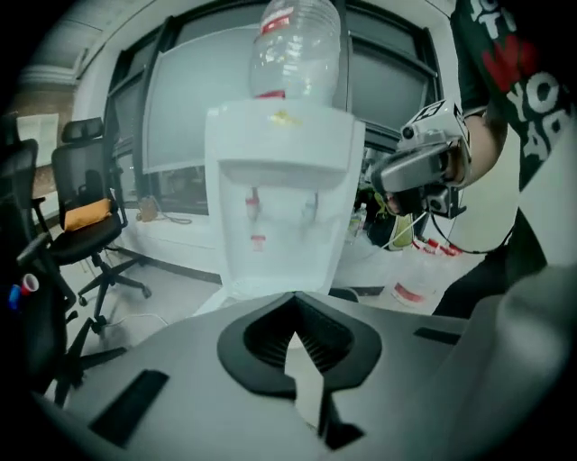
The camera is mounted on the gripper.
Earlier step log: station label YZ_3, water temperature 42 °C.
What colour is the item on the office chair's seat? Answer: The item on the chair's seat is orange.
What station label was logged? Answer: YZ_3
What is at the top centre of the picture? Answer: It is a large clear water bottle, upside down on the machine below it.
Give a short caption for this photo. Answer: A gripper's wide-angle view faces a white water dispenser in a room with office chairs, while a person holds a device on the right.
how far past the dispenser at (279, 189) is the spot at (171, 171), depth-wise
In centimetres, please. Number only. Answer: 64.7
